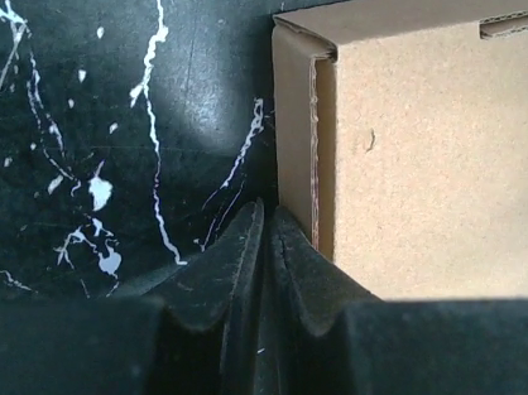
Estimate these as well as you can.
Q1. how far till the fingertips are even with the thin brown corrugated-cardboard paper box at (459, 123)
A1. 0.007 metres

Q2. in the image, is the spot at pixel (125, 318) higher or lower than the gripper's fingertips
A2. Lower

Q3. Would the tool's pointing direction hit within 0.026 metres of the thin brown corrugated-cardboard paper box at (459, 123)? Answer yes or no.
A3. No

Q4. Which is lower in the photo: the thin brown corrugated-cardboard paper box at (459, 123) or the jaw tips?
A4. The jaw tips

